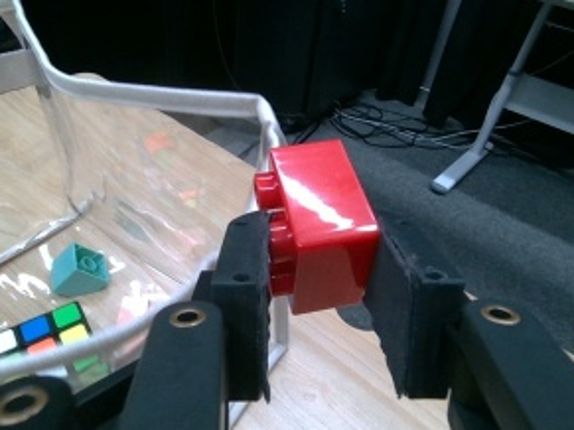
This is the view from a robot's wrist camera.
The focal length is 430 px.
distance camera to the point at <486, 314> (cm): 6.8
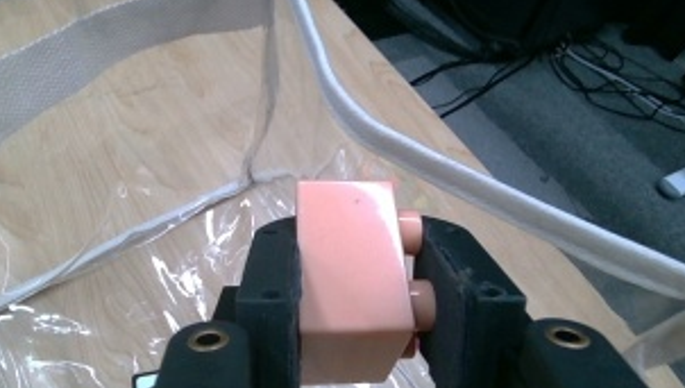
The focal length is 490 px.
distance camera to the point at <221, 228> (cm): 34.1
